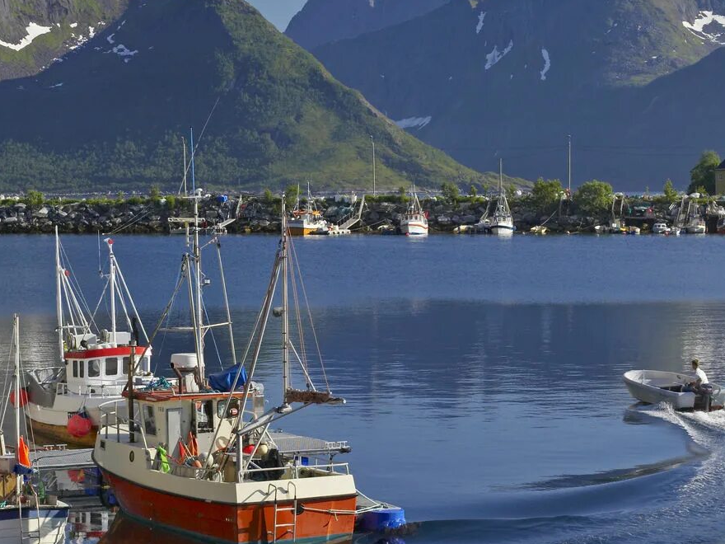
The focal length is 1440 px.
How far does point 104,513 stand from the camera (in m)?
36.9

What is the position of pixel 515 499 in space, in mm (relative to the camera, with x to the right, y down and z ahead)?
(3983, 5956, 37773)

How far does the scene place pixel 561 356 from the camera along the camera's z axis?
70.8 metres

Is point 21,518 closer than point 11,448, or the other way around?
point 21,518

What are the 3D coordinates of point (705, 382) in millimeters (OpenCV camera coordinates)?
(12371, 4013, 52593)

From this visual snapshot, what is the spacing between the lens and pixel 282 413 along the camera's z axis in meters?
33.3

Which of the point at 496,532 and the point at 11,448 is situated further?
the point at 11,448

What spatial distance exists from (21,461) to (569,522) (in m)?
13.5

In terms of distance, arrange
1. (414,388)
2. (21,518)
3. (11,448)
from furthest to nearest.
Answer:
(414,388)
(11,448)
(21,518)

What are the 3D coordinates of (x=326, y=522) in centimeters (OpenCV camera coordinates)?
(-82, 572, 3278)

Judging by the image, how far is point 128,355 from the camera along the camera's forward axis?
48846 millimetres

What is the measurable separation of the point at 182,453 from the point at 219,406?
4.81ft

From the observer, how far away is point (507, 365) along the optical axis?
66.9 meters

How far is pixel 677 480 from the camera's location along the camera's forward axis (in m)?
40.2

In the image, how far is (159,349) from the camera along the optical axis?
72.2 m

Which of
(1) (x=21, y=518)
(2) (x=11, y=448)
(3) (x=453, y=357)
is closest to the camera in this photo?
(1) (x=21, y=518)

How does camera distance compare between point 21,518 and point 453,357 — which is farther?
point 453,357

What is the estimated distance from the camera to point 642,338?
78.2m

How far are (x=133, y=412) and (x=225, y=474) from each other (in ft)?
11.5

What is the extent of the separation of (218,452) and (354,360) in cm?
3337

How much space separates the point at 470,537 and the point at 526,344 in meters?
41.8

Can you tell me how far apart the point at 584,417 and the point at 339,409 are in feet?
29.1

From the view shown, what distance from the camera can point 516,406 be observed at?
54.6 meters
